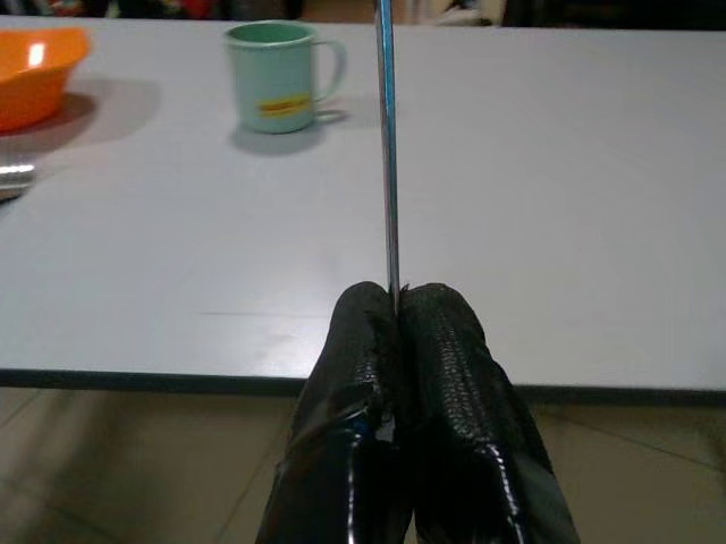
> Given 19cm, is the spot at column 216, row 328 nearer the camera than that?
No.
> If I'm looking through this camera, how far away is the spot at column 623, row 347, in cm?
23.8
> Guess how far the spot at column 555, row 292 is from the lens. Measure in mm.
268
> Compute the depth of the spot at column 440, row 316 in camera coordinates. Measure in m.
0.078
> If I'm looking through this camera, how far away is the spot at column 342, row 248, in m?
0.296
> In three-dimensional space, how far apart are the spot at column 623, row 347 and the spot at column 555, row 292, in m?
0.046
